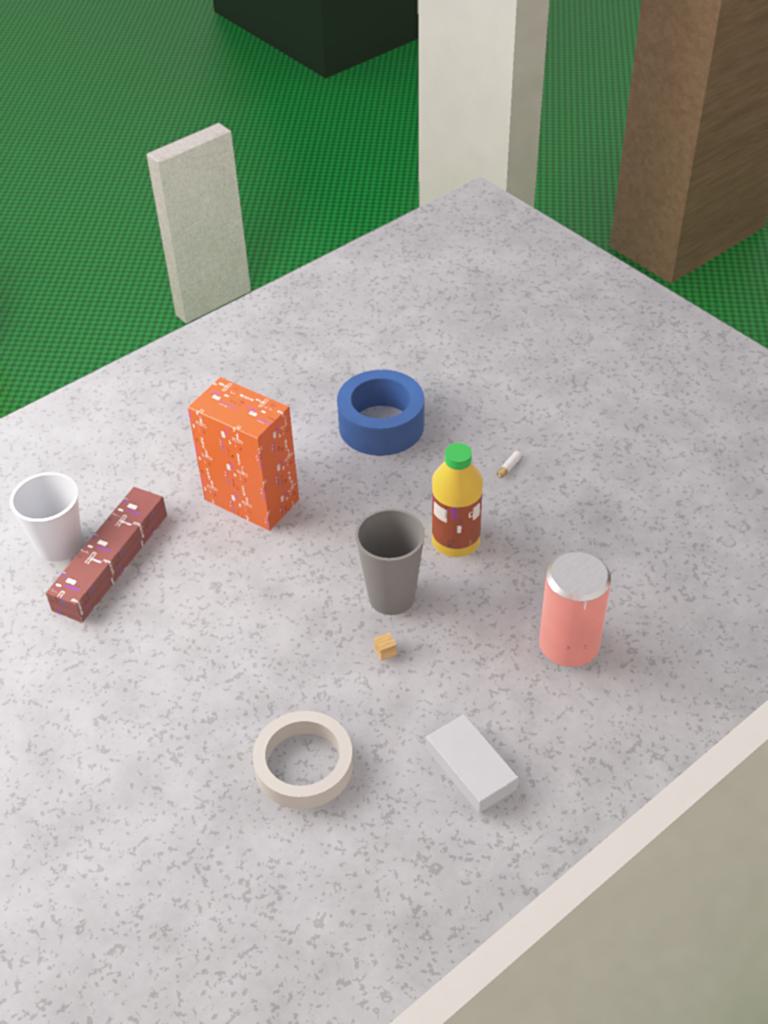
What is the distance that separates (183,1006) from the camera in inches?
44.40

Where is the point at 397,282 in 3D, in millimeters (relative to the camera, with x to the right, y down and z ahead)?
(20, -334, 1839)

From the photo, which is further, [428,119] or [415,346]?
[428,119]

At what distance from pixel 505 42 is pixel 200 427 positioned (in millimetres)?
1239

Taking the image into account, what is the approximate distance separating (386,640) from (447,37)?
1506 millimetres

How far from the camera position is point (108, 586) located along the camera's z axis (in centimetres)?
145.3

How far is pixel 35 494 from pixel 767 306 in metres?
2.142

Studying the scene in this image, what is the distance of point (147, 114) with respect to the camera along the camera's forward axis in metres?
3.761

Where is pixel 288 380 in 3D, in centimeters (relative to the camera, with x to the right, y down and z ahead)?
(-12.8, -17.7, 169.8)

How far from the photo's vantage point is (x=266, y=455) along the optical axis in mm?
1432

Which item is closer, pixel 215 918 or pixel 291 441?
pixel 215 918

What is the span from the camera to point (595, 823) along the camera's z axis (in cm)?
124.1

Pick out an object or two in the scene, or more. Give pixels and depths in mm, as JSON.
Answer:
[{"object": "box", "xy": [245, 452], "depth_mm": 1431}, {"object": "battery", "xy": [508, 464], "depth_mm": 1566}]

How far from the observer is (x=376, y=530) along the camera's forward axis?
55.07 inches

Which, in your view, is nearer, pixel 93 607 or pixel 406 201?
pixel 93 607

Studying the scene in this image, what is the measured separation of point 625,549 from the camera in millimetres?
1481

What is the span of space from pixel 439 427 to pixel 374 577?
0.326 meters

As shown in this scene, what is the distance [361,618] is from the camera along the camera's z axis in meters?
1.421
